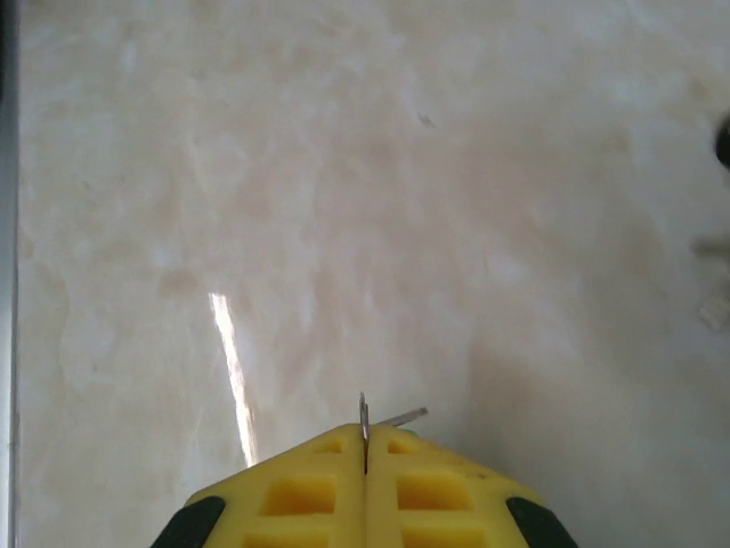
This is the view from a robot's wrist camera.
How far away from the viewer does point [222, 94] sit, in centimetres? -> Roughly 19.7 centimetres.
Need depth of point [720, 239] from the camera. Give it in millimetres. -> Roughly 147 millimetres.
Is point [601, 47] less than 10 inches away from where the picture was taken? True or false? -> True.
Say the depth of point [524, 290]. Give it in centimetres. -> Roughly 15.0 centimetres.
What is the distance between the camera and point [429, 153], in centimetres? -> Roughly 17.3 centimetres.
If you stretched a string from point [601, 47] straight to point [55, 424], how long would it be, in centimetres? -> Roughly 25.1 centimetres.
